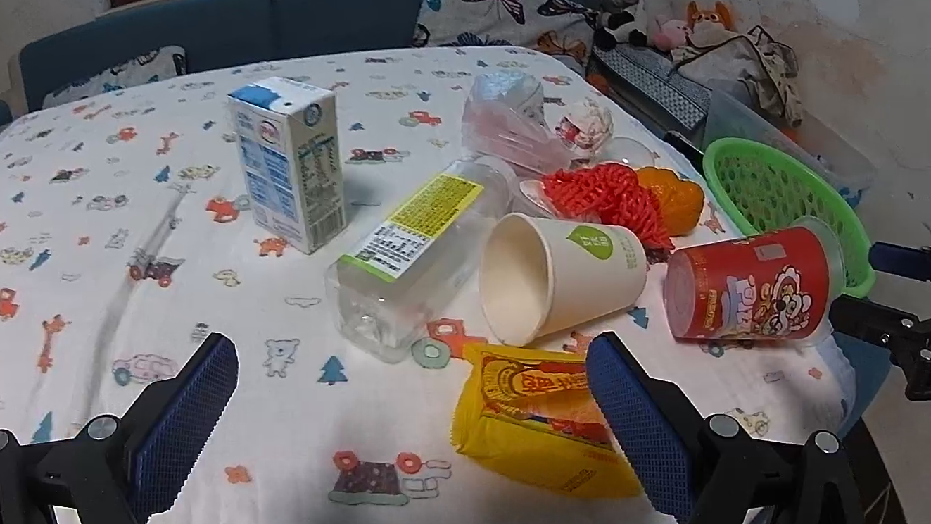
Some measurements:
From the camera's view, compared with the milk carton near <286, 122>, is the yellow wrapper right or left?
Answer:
Right.
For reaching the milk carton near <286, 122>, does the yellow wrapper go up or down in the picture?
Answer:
Up.
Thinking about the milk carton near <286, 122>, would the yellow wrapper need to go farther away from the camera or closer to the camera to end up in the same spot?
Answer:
Farther.
